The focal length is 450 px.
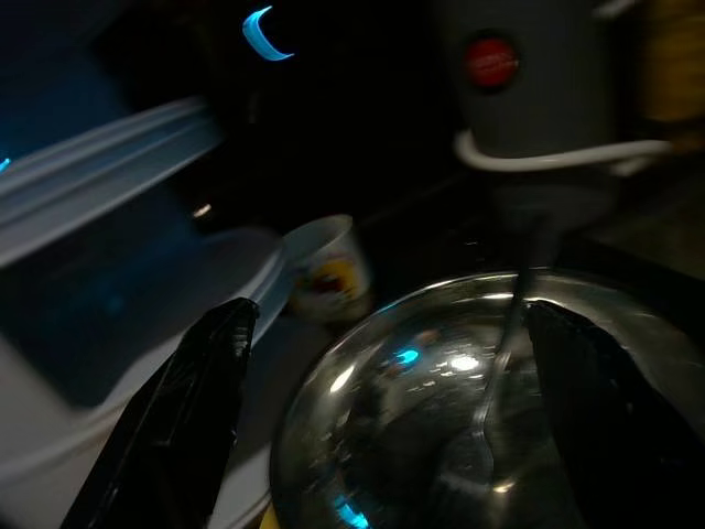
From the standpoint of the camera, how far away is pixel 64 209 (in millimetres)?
182

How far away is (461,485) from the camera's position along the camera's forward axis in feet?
0.581

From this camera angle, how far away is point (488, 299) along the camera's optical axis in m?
0.224

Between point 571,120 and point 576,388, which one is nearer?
point 576,388

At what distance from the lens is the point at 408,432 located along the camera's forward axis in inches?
7.92

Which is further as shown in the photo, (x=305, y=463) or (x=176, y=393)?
(x=305, y=463)

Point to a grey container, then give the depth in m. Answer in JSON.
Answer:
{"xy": [541, 99], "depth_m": 0.330}

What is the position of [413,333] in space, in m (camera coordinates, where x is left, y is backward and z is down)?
(-0.029, -0.230, 0.038)

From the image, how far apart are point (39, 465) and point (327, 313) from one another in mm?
214

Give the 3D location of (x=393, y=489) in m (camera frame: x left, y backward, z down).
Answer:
(-0.015, -0.184, 0.095)

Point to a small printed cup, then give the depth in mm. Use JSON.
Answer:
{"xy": [326, 265], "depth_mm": 365}

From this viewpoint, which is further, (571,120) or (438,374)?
(571,120)

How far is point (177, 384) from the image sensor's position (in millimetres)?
74

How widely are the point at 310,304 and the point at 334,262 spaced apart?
4.0cm

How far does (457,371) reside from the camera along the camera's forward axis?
0.213 metres

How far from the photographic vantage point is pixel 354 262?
37.9 centimetres

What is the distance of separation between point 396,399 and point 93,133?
17.9 cm

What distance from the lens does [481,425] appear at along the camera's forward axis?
191 mm

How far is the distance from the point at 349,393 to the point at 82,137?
0.164 m
